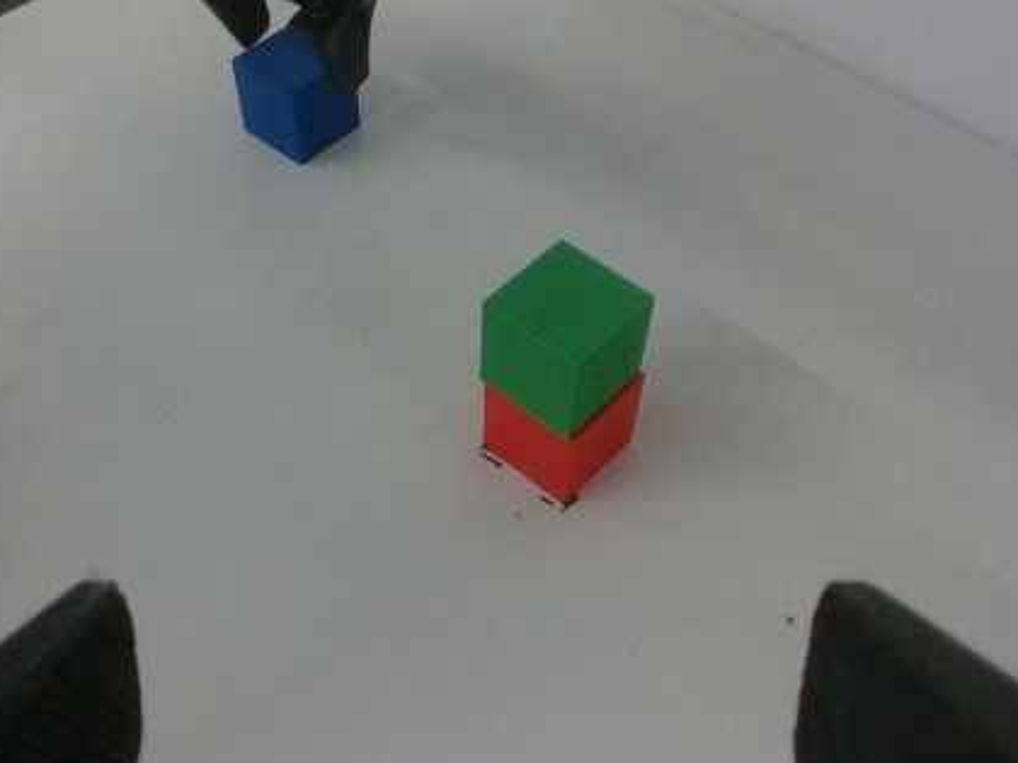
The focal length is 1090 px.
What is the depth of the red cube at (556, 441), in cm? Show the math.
Actual size: about 6.6 cm
Opposite edges: (485, 447), (630, 436)
Size in the image = sqrt((630 - 485)^2 + (447 - 436)^2) = 145 px
Distance from the camera = focal length * actual size / size in the image = 1090 * 6.6 / 145 = 49.6 cm
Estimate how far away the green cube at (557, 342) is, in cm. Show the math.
Actual size: about 6.7 cm
Opposite edges: (515, 401), (610, 269)
Size in the image = sqrt((610 - 515)^2 + (401 - 269)^2) = 163 px
Distance from the camera = focal length * actual size / size in the image = 1090 * 6.7 / 163 = 44.8 cm
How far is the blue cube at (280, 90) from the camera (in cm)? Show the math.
Actual size: about 6.9 cm
Opposite edges: (247, 52), (329, 144)
Size in the image = sqrt((329 - 247)^2 + (144 - 52)^2) = 123 px
Distance from the camera = focal length * actual size / size in the image = 1090 * 6.9 / 123 = 61.1 cm
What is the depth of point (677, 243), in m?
0.600
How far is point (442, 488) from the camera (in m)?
0.499
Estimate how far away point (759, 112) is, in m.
0.671
